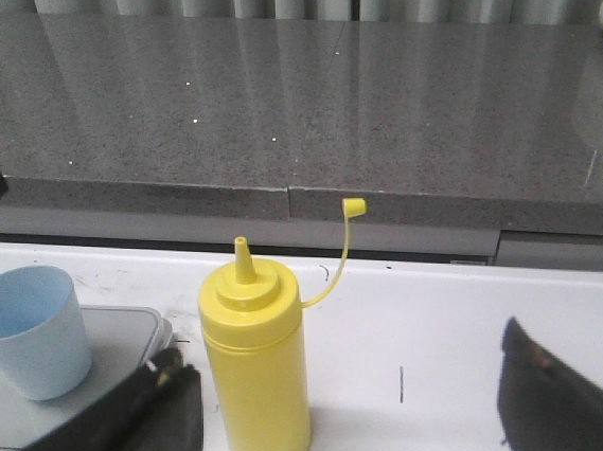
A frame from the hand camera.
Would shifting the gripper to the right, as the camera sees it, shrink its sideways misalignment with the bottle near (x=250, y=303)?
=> No.
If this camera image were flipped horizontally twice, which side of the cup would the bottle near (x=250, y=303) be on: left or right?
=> Right.
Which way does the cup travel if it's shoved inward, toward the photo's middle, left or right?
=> Right.
